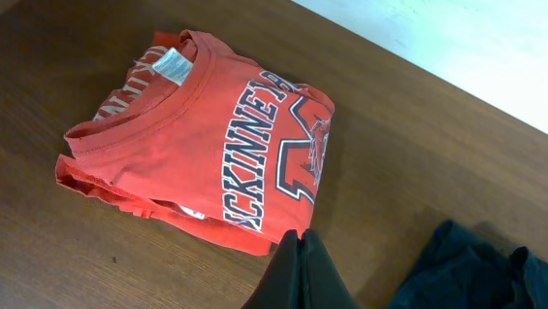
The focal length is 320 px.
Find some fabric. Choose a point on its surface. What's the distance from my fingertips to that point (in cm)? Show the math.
Where the fingertips would meet: at (301, 246), depth ≈ 9.5 cm
Fabric: at (201, 157), depth ≈ 31.0 cm
Forward = object depth - fingertip depth = 31.0 - 9.5 = 21.5 cm
Right of the fingertips ≈ -10.1 cm
Down from the fingertips ≈ -1.1 cm
Straight-line distance = √(forward² + right² + down²) = √(21.5² + (-10.1)² + (-1.1)²) = 23.8 cm
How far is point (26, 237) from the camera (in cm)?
32.4
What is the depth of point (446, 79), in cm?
55.7
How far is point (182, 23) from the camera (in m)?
0.488
